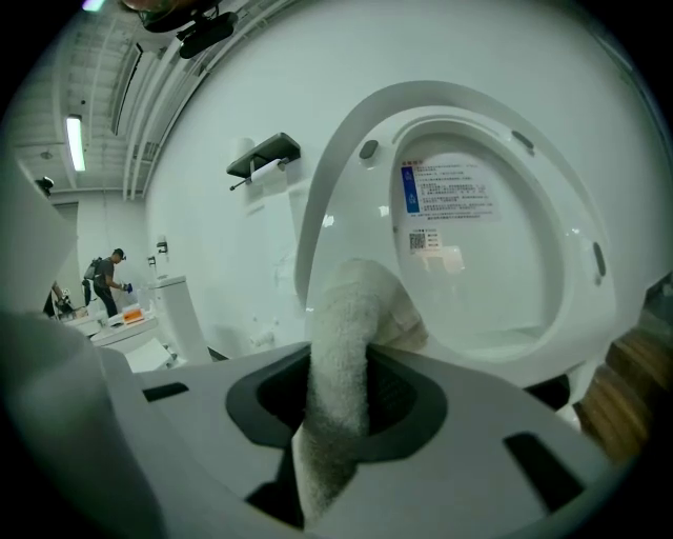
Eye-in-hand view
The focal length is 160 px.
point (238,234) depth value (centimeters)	62.3
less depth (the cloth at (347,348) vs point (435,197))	cloth at (347,348)
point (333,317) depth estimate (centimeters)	9.1
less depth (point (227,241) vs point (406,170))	point (406,170)
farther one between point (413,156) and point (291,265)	point (291,265)
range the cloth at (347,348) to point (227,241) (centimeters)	80.3
